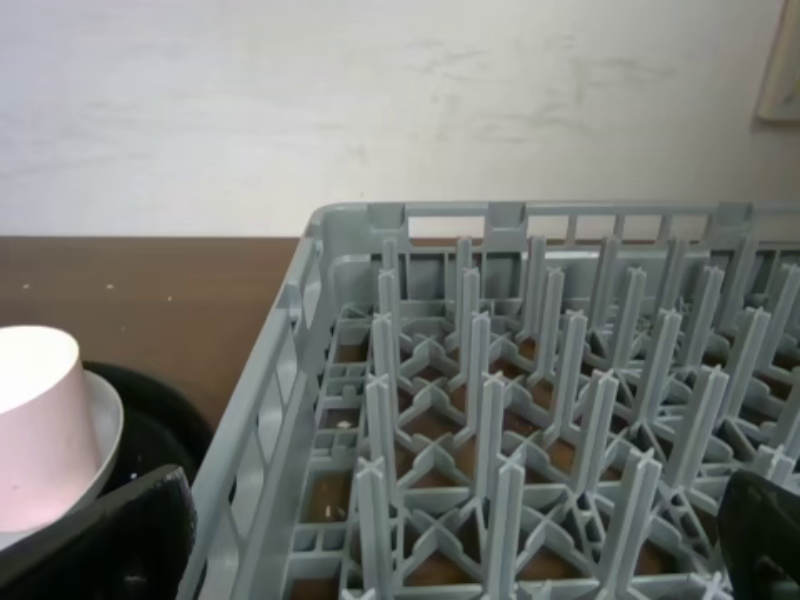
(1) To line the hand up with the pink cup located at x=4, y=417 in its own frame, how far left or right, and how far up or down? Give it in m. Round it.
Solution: 0.19 m to the left, then 0.07 m down
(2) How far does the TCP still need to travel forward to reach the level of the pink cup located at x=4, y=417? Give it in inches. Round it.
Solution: 5 in
